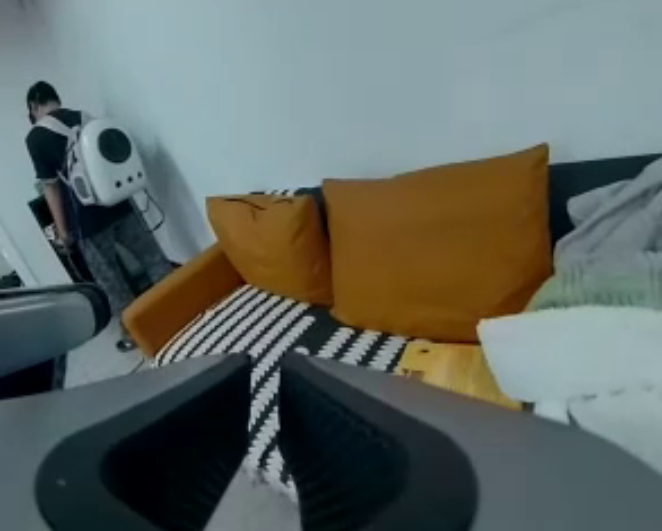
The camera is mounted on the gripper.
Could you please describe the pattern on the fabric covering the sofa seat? The fabric has black and white stripes with a chunky, woven look.
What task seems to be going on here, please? Possibly tidying the sofa
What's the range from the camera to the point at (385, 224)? Around 0.738 m.
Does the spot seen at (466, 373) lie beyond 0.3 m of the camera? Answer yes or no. Yes.
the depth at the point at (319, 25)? Around 0.722 m.
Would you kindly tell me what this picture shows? A gripper is in front of a sofa with orange-brown cushions, a striped cover and some pale fabrics, while a person wearing a white backpack stands by the wall on the left.
